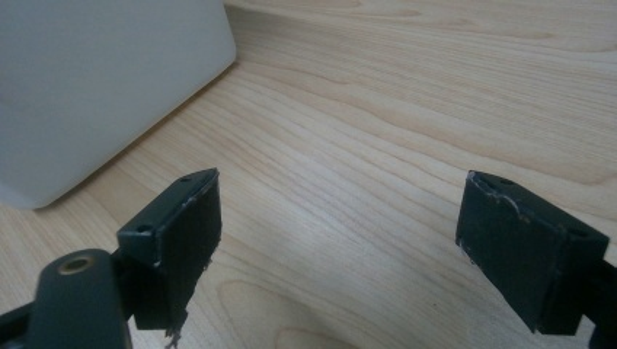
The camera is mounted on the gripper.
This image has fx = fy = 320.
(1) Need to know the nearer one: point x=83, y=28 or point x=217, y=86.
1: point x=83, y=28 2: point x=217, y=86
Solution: 1
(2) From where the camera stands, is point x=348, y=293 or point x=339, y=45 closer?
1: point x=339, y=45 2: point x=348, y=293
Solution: 2
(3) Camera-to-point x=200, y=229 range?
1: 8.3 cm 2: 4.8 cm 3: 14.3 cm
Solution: 1
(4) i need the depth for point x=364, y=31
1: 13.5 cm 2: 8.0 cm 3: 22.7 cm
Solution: 3
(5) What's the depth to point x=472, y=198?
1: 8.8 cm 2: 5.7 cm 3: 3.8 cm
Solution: 1
